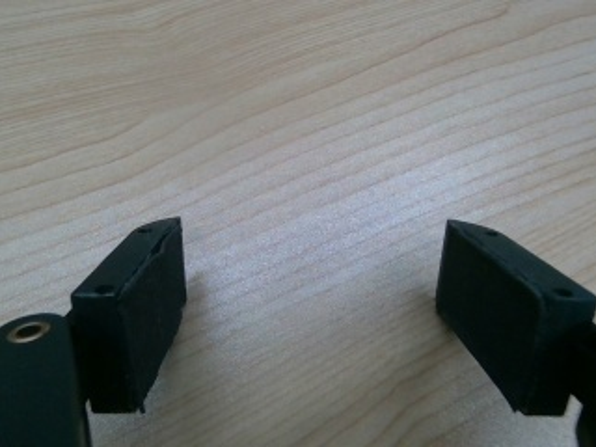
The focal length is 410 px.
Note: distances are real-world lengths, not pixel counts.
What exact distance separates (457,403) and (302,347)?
1.49 inches

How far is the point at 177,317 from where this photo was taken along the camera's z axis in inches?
3.83

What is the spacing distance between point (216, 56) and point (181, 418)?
0.12 metres

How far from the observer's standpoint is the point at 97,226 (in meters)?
0.11

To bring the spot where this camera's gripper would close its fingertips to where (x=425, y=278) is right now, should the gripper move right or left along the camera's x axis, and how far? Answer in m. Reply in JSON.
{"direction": "right", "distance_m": 0.032}

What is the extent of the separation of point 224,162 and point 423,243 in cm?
6.5

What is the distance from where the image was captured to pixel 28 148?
12.6 cm

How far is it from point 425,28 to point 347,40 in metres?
0.03

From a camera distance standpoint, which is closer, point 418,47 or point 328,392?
point 328,392

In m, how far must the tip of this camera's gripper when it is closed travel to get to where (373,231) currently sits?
0.02

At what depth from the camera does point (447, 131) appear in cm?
13.9

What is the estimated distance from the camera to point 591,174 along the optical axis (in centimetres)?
13.3

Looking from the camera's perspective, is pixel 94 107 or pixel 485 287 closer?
pixel 485 287

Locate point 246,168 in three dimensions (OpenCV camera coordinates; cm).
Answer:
(-1.6, -1.7, 12.7)

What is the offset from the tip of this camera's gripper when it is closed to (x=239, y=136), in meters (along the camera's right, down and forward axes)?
(-0.022, -0.036, 0.019)

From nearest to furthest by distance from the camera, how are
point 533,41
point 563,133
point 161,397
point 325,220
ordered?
point 161,397, point 325,220, point 563,133, point 533,41

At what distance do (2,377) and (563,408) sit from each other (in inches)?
3.36

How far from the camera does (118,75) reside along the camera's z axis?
0.14 meters

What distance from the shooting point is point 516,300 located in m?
0.07

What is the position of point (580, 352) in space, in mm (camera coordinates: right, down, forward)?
(44, 20, 65)

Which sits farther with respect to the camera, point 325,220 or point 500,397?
point 325,220

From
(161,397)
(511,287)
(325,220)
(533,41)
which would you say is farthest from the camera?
(533,41)

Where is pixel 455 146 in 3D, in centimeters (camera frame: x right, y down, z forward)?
(5.1, -2.5, 13.6)

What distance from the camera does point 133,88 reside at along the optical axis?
0.14 m

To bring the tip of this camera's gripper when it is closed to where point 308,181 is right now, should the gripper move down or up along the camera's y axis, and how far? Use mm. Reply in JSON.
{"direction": "up", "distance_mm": 20}

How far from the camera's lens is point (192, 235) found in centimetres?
11.4
